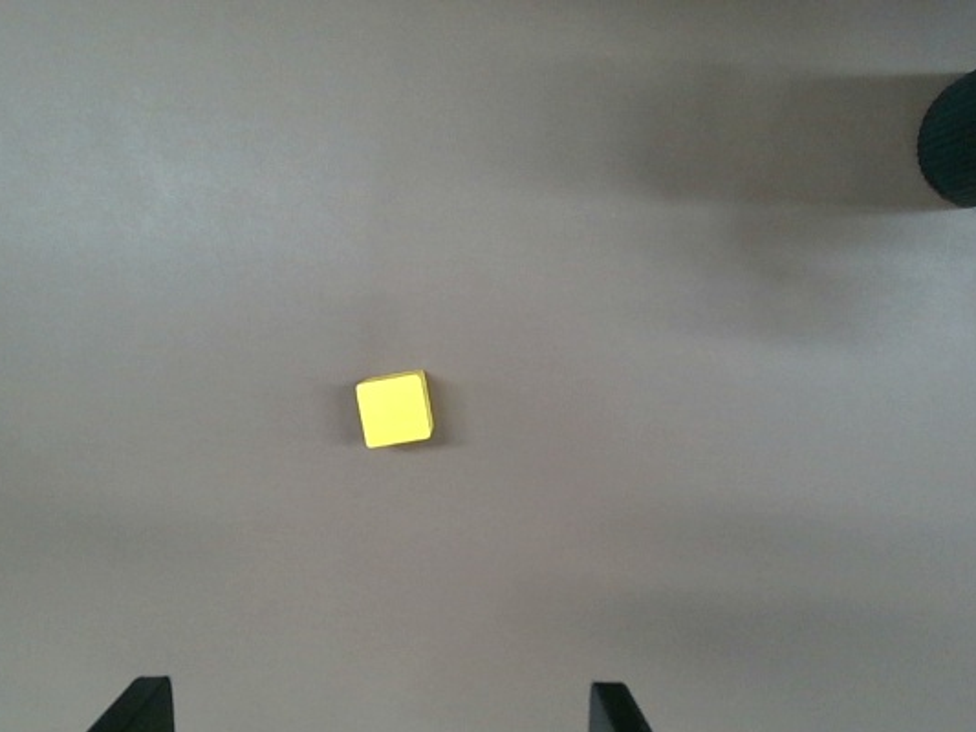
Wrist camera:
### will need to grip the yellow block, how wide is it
I'd say 5.4 cm.

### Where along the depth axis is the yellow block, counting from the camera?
The yellow block sits about 53.0 cm away.

